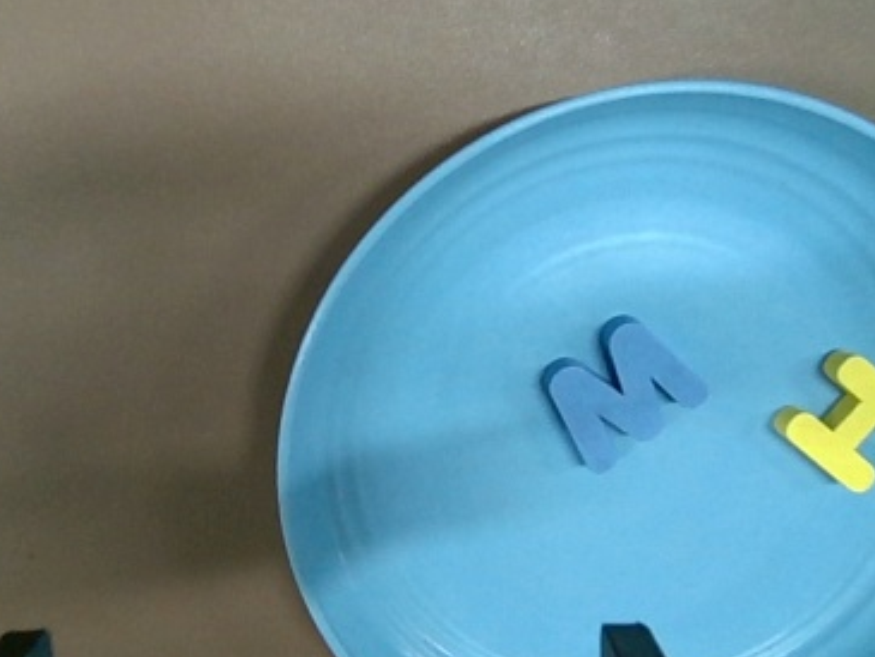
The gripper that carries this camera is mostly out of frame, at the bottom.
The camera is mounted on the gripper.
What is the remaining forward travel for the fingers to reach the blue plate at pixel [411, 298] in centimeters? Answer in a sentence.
Projected onto the approach axis, the distance from the fingertips to the blue plate comes to 8.5 cm.

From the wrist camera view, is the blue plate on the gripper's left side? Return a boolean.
false

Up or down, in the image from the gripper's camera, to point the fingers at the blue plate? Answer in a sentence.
In the camera picture, the jaws need to travel toward the blue plate by going up.

